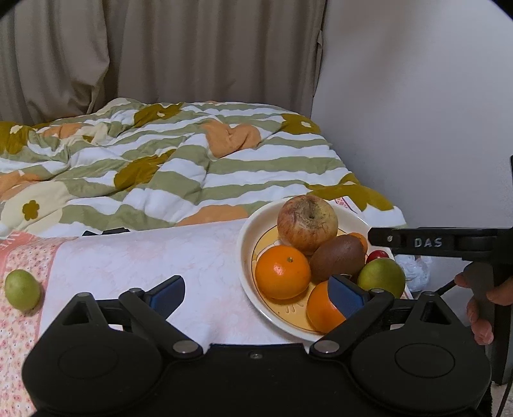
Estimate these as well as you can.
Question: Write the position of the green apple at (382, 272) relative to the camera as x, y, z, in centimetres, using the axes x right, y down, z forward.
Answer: (12.8, 4.9, 21.6)

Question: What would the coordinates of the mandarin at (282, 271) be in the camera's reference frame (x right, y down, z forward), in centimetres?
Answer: (2.5, 4.6, 23.1)

